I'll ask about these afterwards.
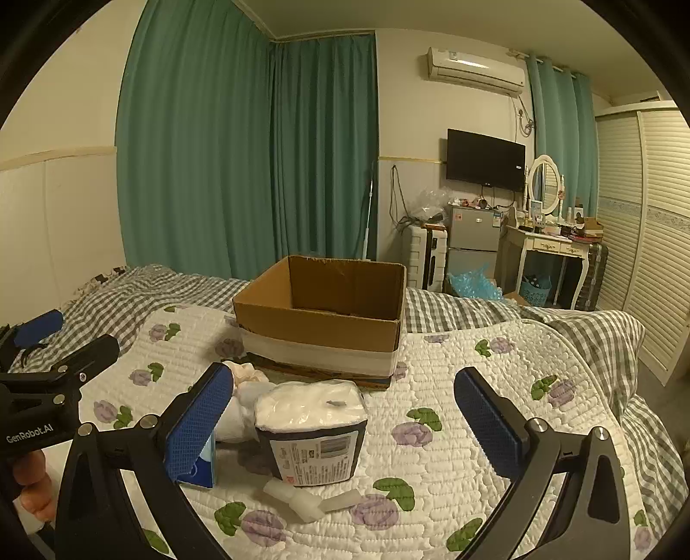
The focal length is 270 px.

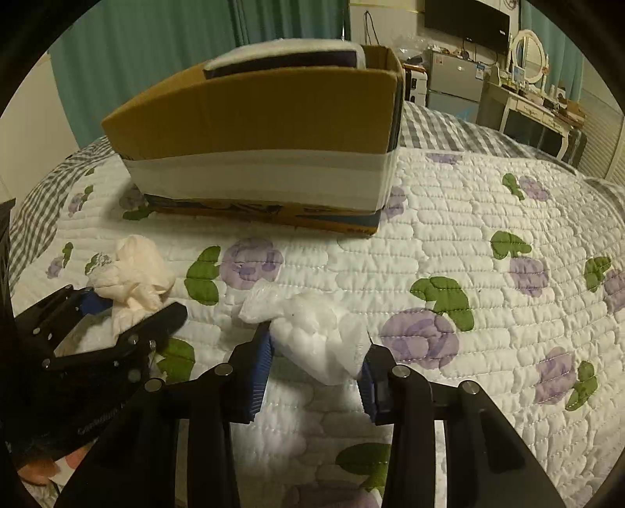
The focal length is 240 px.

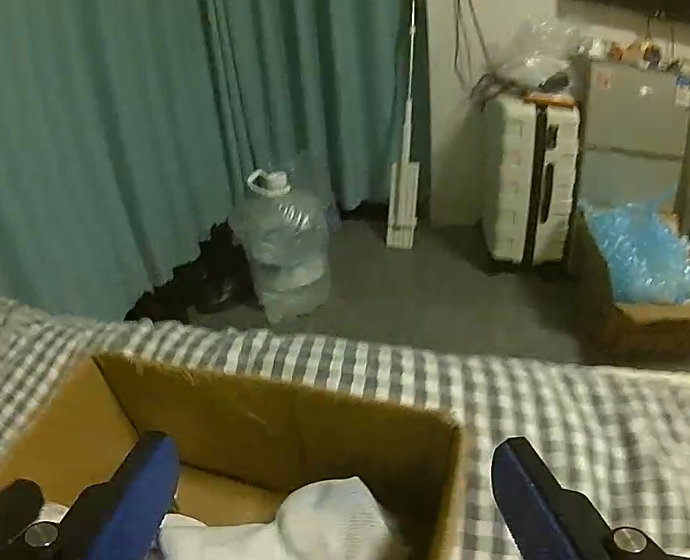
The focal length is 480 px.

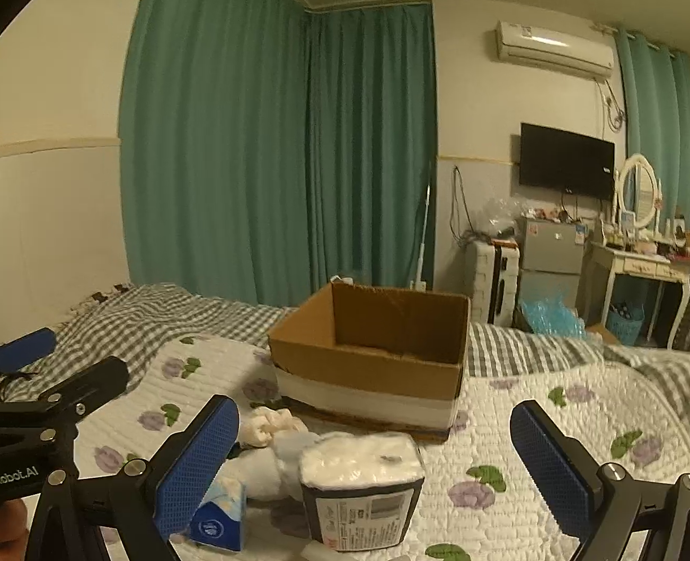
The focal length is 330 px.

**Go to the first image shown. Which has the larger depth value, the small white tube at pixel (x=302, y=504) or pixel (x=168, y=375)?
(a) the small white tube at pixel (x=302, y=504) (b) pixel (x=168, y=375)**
(b) pixel (x=168, y=375)

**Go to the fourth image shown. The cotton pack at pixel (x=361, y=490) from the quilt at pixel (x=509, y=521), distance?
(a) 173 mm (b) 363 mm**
(a) 173 mm

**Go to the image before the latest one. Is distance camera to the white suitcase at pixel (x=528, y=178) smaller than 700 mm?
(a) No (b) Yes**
(a) No

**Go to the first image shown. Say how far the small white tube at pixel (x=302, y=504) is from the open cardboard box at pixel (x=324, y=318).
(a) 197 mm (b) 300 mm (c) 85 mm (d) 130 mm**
(a) 197 mm

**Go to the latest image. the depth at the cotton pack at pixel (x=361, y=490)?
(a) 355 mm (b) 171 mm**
(b) 171 mm

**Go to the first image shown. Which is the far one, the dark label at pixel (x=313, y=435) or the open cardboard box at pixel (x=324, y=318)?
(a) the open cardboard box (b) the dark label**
(a) the open cardboard box

